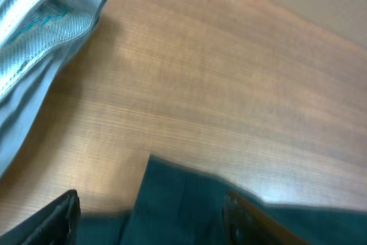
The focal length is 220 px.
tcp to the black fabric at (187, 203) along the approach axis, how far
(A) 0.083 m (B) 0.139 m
(A) 0.083 m
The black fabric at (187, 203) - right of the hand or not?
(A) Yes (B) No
(A) Yes
